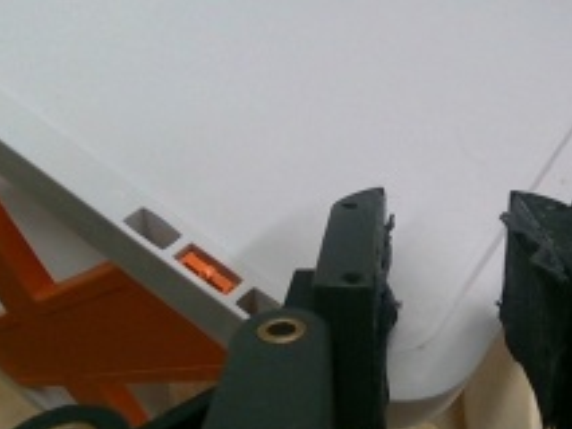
**Question:** Answer this for the image: pixel x=210, y=135 closer to the camera than pixel x=267, y=33? Reply YES or NO.
**Answer:** YES

**Question:** Give me the depth of pixel x=396, y=363. In inches, please.
**Answer:** 3.4 in

**Question:** What's the z-distance of pixel x=288, y=87 from the camera? In inches, please.
**Answer:** 5.9 in

**Question:** Tell me whether pixel x=334, y=81 is closer to the camera than pixel x=557, y=323. Reply YES or NO.
**Answer:** NO

**Question:** How far away from the viewer does pixel x=259, y=298 sit? In inches, please.
**Answer:** 4.1 in

**Question:** I need the actual distance from pixel x=288, y=87 to pixel x=267, y=33, not the on-screen one. In inches, please.
**Answer:** 0.9 in

